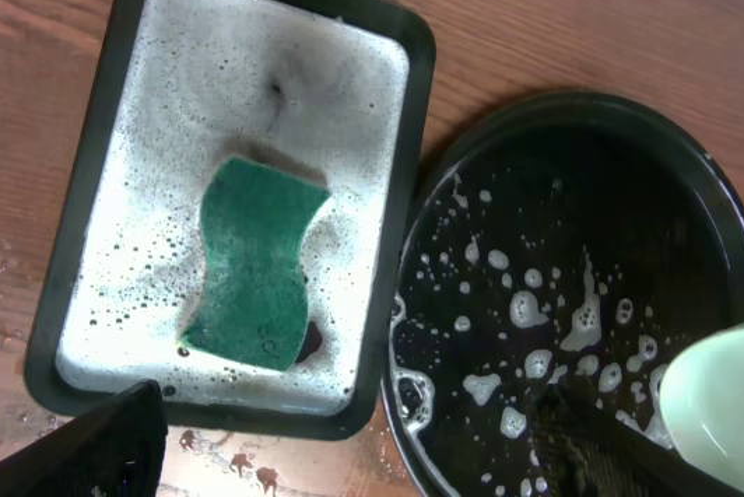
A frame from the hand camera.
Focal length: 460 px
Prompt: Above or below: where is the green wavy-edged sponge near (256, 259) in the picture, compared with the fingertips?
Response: above

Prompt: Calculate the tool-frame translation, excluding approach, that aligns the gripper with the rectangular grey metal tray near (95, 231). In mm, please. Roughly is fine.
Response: left: 145 millimetres, down: 34 millimetres

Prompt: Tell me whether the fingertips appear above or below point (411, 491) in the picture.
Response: above

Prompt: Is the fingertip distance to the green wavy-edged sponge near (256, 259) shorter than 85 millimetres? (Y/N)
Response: N

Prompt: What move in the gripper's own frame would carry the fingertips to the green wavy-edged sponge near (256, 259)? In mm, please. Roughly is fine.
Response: left: 53 millimetres, down: 50 millimetres, forward: 160 millimetres

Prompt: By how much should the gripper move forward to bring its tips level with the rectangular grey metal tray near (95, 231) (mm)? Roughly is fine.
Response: 163 millimetres

